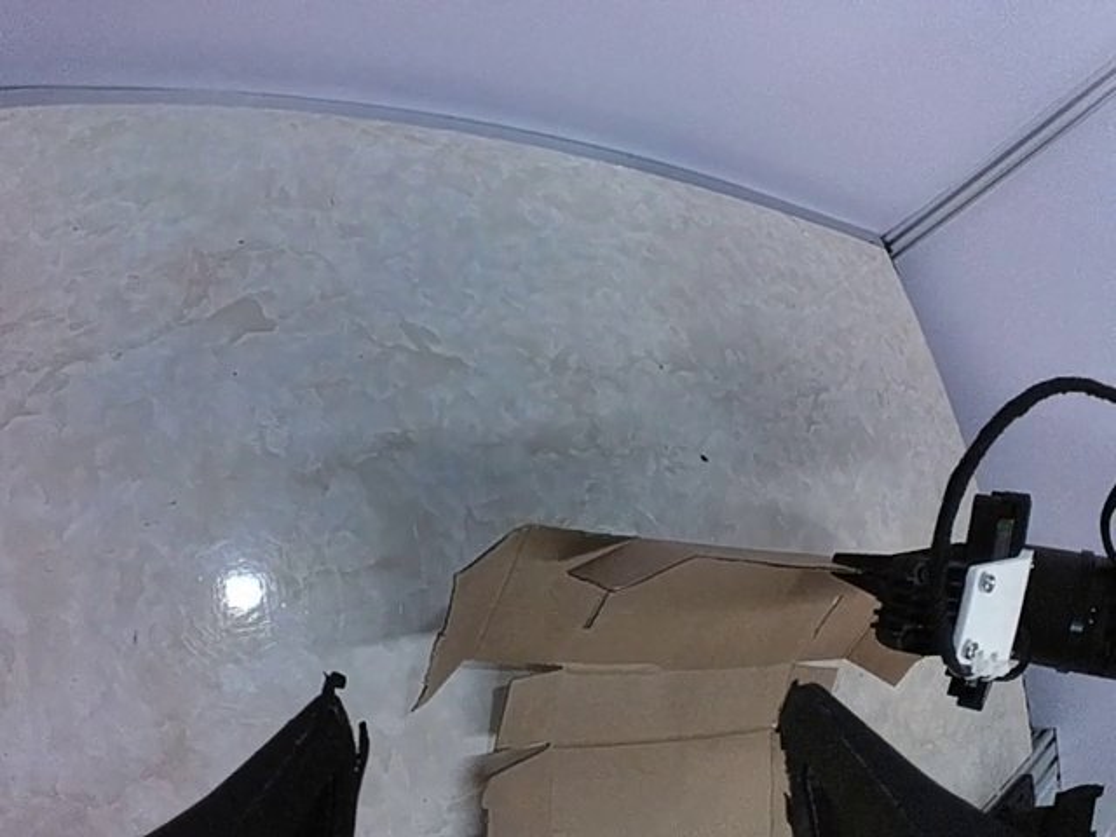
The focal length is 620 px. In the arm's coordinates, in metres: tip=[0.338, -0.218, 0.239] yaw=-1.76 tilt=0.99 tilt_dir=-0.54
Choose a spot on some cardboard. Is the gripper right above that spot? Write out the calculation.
Cardboard: pixel (649, 754)
Where the gripper would land: (357, 701)
Gap right in the picture ≈ 0.173 m
Gap up in the picture ≈ -0.034 m
Picture right, in the arm's axes = (cos(yaw), sin(yaw)) = (cos(-1.76), sin(-1.76)) = (-0.188, -0.982)
Picture up, in the arm's axes = (-sin(yaw), cos(yaw)) = (0.982, -0.188)
Move = gap right × picture right + gap up × picture up = 0.173 × (-0.188, -0.982) + (-0.034) × (0.982, -0.188) = (-0.066, -0.163) m
New position = tip + move = (0.338, -0.218) + (-0.066, -0.163) = (0.272, -0.381) m
Length of the move = √((-0.066)² + (-0.163)²) = 0.176 m
Lined up (within 0.02 m)? 0.176 ≥ 0.02, so no
